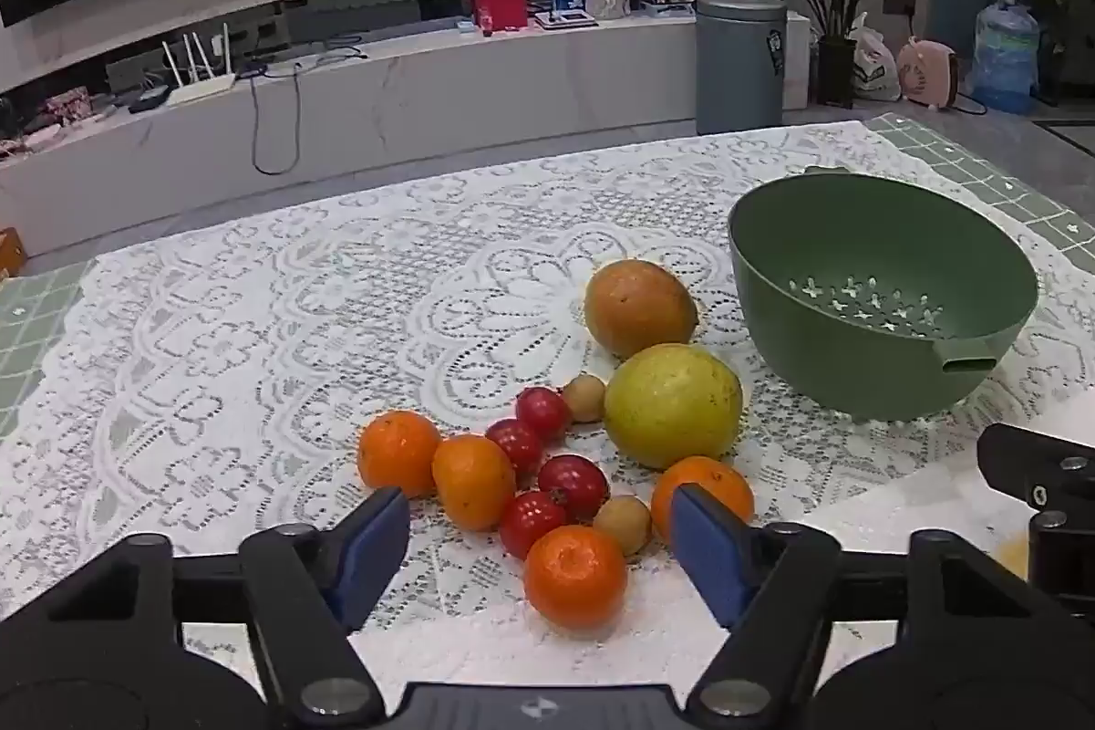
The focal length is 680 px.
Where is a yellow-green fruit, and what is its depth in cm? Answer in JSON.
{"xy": [675, 403], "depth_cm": 31.5}
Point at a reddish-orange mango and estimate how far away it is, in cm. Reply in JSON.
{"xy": [637, 309], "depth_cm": 38.9}
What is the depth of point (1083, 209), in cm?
141.8
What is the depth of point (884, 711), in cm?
5.3
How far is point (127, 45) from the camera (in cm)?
162.6
